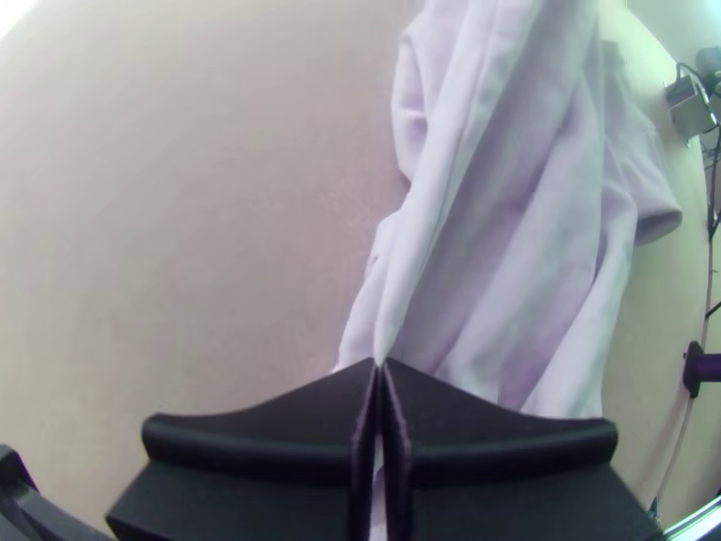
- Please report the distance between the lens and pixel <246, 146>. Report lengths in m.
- 0.151 metres
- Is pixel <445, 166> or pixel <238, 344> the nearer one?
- pixel <445, 166>
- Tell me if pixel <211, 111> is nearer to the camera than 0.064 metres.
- no
